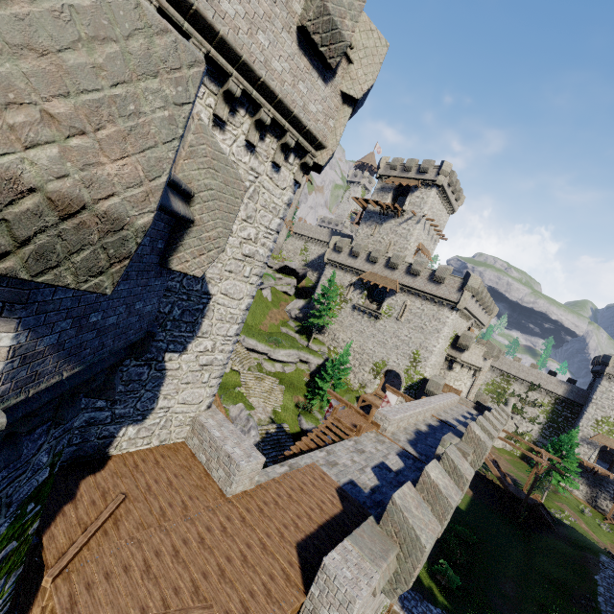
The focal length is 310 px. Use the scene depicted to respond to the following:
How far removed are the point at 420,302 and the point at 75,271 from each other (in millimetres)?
38504

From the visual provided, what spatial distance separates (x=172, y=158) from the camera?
210 centimetres

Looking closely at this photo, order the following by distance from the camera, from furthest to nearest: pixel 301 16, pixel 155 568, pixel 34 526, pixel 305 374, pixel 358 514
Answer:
pixel 305 374
pixel 358 514
pixel 301 16
pixel 155 568
pixel 34 526

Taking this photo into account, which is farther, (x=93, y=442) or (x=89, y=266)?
(x=93, y=442)

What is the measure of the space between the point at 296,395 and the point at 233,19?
104 feet

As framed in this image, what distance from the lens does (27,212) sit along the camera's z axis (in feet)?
5.69

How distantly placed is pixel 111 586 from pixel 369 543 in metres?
5.49

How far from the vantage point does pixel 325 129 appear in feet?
30.2

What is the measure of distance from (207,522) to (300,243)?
63.8 m

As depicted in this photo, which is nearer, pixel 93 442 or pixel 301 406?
pixel 93 442

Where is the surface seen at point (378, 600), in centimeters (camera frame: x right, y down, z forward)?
(192, 785, 823)

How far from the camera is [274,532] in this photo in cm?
799

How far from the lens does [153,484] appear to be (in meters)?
7.95

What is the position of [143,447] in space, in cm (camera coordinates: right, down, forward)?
(-479, 411, 898)

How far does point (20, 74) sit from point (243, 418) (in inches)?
1084

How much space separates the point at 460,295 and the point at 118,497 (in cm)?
3539

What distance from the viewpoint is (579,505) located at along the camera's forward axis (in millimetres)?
45281

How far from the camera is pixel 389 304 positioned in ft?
130

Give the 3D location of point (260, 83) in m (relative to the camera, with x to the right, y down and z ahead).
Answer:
(-1.10, -5.30, 7.29)

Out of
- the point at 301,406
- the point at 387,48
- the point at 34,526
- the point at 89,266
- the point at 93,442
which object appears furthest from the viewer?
the point at 301,406

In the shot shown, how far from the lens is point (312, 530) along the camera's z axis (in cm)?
857

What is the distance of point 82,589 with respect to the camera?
5.30 metres
